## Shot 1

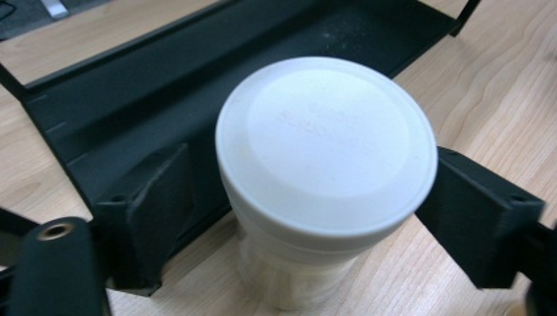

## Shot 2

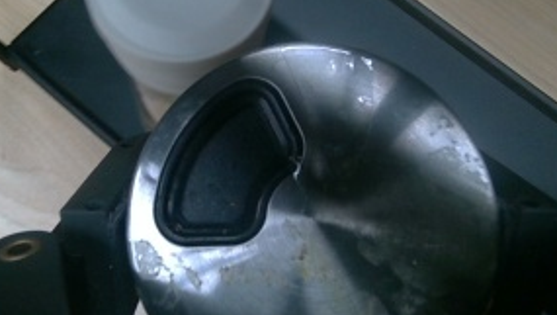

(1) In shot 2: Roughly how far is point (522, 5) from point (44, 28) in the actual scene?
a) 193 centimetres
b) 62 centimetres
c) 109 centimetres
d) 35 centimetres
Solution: d
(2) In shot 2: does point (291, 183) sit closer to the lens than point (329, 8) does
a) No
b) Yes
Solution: b
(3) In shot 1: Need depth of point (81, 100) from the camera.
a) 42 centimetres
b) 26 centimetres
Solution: b
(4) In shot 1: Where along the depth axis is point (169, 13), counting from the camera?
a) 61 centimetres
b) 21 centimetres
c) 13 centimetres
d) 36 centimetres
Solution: d
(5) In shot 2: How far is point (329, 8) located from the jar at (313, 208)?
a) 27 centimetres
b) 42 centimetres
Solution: a
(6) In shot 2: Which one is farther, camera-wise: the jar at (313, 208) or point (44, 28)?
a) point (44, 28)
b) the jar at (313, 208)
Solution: a
